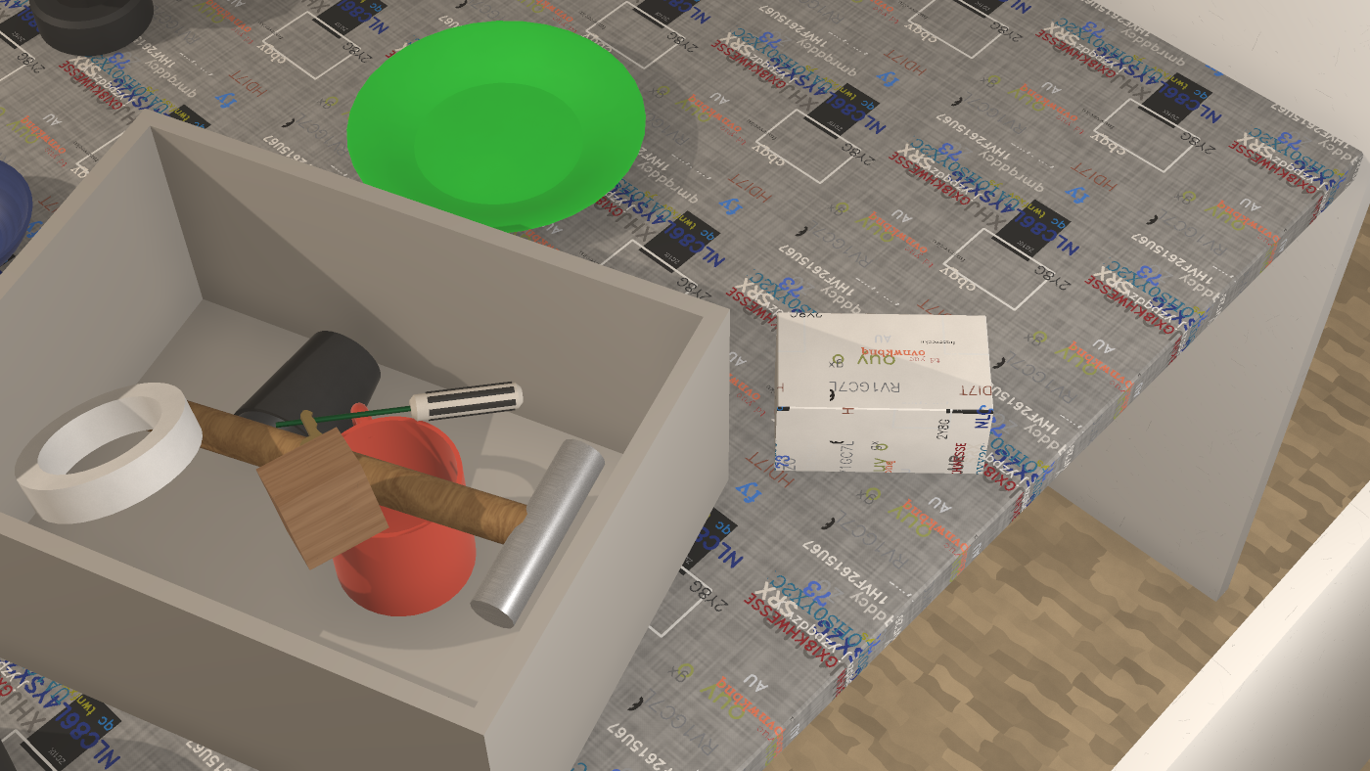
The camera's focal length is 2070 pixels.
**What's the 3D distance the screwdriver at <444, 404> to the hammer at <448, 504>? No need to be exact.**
It's about 0.1 m.

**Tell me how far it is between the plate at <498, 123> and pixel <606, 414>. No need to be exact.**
That's roughly 0.3 m.

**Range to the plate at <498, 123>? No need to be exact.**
1.5 m.

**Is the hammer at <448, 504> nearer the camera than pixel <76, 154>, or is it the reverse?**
Pretty sure it's the hammer at <448, 504>.

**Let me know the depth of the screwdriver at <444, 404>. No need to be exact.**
The depth is 1.2 m.

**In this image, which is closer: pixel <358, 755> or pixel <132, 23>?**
pixel <358, 755>

